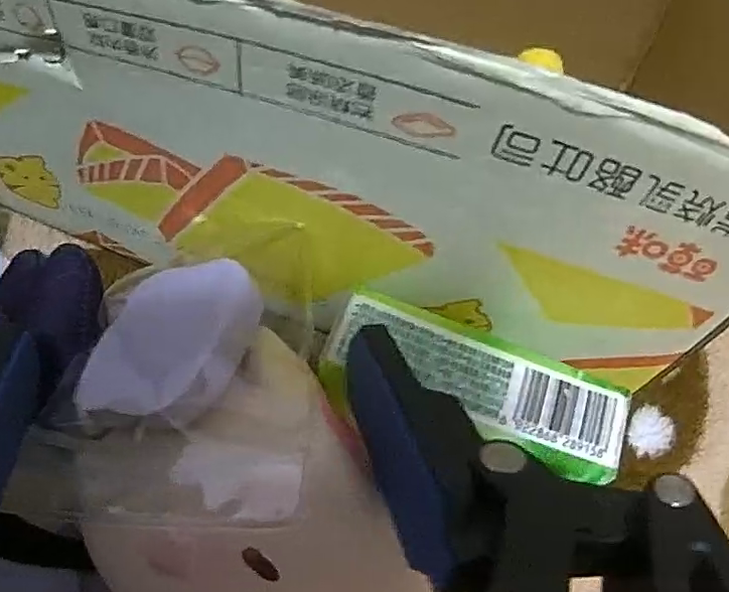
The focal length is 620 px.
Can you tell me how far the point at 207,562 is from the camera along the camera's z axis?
96 mm

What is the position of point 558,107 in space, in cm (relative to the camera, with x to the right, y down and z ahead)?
(3.2, -2.8, 9.4)

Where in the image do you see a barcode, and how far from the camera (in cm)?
[565, 412], 13.8 cm

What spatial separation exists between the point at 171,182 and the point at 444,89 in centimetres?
7.6

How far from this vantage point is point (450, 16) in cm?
23.8

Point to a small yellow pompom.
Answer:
(544, 60)

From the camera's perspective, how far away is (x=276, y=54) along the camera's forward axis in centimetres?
9.9

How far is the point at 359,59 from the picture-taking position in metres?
0.10

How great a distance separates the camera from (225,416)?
9.9cm

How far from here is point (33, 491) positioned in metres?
0.10

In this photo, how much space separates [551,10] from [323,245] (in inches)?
5.93

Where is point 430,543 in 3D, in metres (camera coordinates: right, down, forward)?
(0.010, 0.032, 0.077)

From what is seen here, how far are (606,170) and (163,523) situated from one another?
95 millimetres

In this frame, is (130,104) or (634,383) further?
(634,383)

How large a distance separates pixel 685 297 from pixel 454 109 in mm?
73

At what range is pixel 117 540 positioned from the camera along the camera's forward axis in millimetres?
98

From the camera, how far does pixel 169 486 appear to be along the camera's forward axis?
96mm

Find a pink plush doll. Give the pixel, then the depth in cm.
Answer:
(277, 557), 9.6 cm

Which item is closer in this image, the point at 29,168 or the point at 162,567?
the point at 162,567

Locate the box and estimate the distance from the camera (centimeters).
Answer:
(347,134), 11.2 centimeters

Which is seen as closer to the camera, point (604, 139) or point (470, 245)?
point (604, 139)
